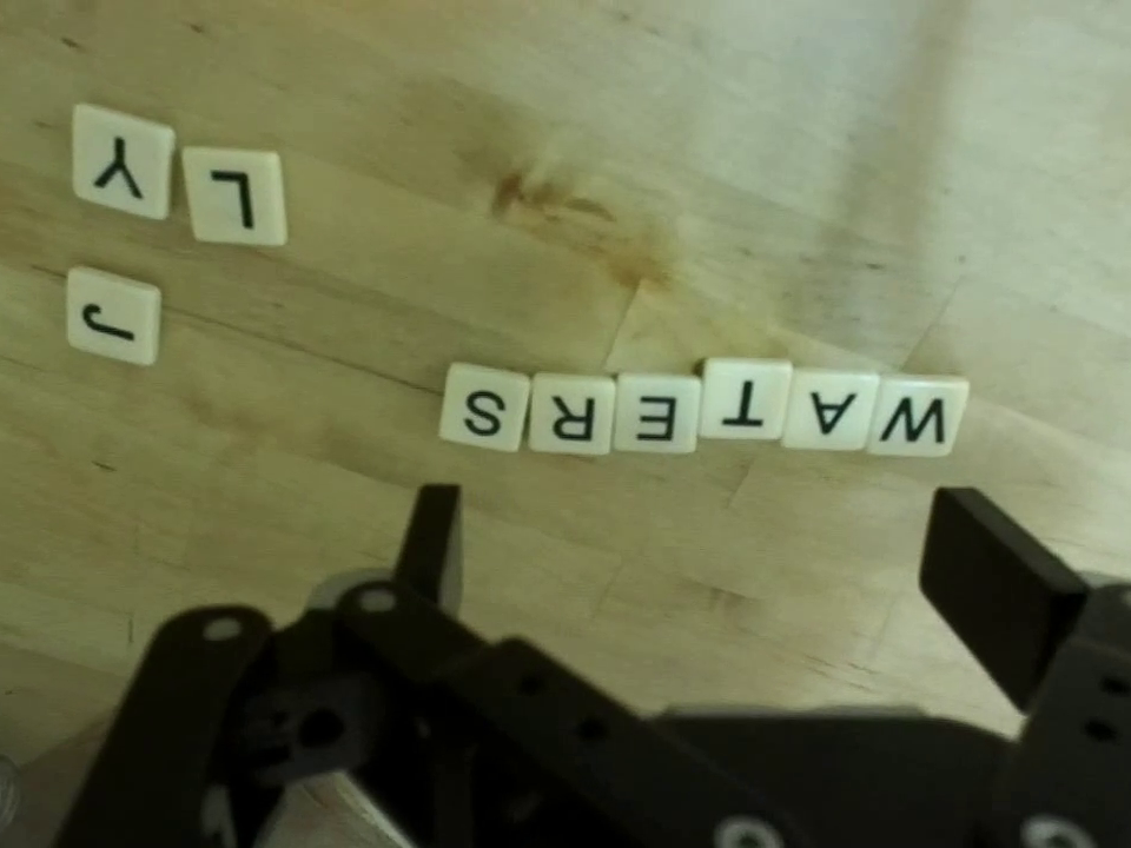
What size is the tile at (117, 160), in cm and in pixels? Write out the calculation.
Actual span ≈ 1.9 cm
Edge pixels: (73, 149), (170, 174)
Span in the image = √((170 - 73)² + (174 - 149)²) = 100 px
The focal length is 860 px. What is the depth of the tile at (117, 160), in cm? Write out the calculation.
Depth = focal length × actual span / span in the image = 860 × 1.9 / 100 = 16.3 cm
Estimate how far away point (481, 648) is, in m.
0.10
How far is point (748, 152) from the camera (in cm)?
16.7
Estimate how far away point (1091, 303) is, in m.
0.18
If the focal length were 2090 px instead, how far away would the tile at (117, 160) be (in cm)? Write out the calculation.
Depth = focal length × actual span / span in the image = 2090 × 1.9 / 100 = 39.7 cm
